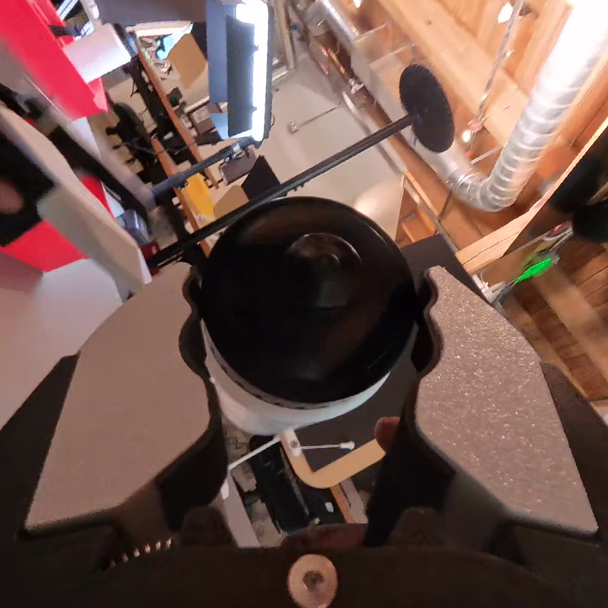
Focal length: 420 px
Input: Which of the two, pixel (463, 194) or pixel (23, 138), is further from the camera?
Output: pixel (463, 194)
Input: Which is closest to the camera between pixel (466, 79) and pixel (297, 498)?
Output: pixel (297, 498)
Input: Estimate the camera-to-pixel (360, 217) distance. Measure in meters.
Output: 0.13
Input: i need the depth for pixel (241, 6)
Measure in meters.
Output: 0.82
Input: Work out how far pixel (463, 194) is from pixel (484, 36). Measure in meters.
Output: 1.37
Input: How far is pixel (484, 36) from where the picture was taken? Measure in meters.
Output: 3.51
